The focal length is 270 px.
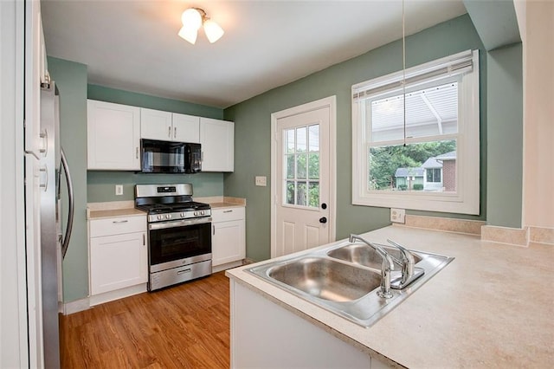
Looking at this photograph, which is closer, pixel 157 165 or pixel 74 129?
pixel 74 129

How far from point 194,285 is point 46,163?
2.23 metres

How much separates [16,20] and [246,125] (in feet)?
10.0

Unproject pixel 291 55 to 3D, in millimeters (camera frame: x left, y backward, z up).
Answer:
(-129, -2393, 1158)

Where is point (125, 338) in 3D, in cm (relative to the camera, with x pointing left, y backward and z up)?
(118, -208, -120)

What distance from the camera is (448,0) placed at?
166cm

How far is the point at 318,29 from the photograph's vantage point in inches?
77.6

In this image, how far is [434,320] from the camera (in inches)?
30.5

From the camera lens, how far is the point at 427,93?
2037mm

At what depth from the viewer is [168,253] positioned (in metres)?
2.97

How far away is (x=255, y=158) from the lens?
356cm

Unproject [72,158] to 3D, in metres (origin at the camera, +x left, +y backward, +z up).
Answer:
(1.89, -2.45, 0.24)

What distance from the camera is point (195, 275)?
3.17 meters

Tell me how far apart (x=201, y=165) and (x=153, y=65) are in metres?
1.33

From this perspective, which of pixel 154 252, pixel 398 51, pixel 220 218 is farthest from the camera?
pixel 220 218

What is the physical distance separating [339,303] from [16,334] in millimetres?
924

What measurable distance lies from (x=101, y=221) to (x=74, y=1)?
71.6 inches

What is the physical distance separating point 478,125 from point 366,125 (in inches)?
33.2

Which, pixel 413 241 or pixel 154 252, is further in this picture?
pixel 154 252

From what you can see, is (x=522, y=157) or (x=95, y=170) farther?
(x=95, y=170)

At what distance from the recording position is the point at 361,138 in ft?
7.89

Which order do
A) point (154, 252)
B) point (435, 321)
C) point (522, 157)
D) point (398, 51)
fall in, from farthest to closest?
point (154, 252) > point (398, 51) > point (522, 157) > point (435, 321)

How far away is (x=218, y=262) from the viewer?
3.43m
